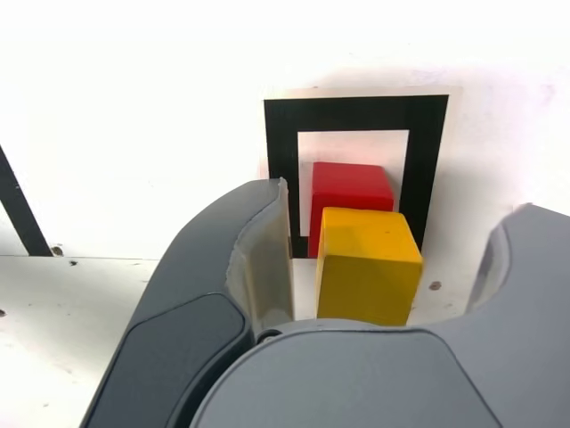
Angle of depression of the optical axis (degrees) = 60
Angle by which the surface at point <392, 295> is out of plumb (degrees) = 80
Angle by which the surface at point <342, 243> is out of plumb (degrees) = 0
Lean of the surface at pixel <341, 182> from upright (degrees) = 2
